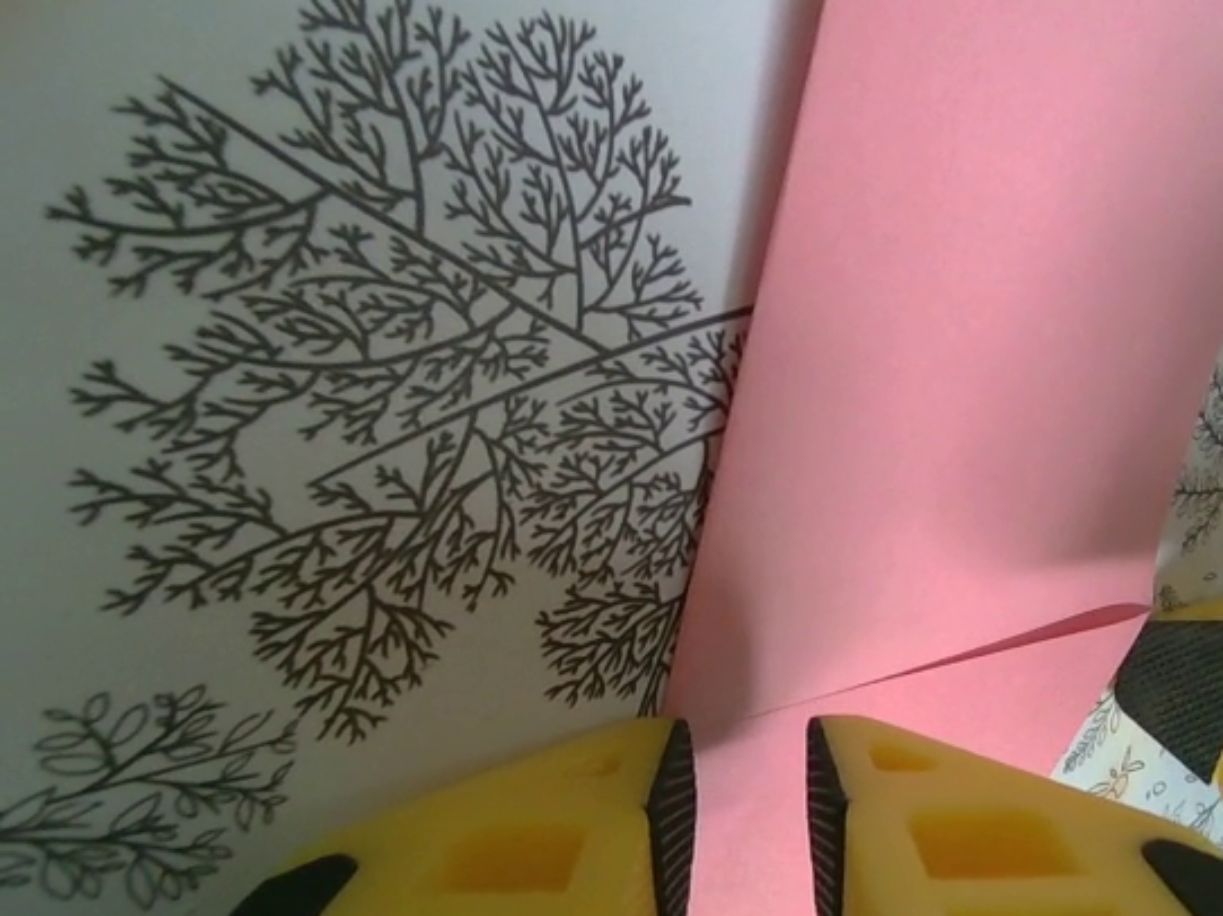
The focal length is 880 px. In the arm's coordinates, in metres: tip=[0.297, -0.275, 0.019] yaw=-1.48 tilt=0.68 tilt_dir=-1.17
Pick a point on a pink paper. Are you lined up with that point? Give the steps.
Pink paper: at (1050, 125)
Going straight down, the gripper lands at: (721, 734)
Gap right in the image ~ 0.049 m
Gap up in the image ~ 0.065 m
Image right, in the arm's axes = (cos(yaw), sin(yaw)) = (cos(-1.48), sin(-1.48)) = (0.091, -0.996)
Image up, in the arm's axes = (-sin(yaw), cos(yaw)) = (0.996, 0.091)
Move = gap right * image right + gap up * image up = 0.049 * (0.091, -0.996) + 0.065 * (0.996, 0.091) = (0.069, -0.043) m
Target = tip + move = (0.297, -0.275) + (0.069, -0.043) = (0.366, -0.318) m
Distance to move = sqrt(0.069**2 + (-0.043)**2) = 0.081 m
Lined up (within 0.02 m)? 0.081 >= 0.02, so no
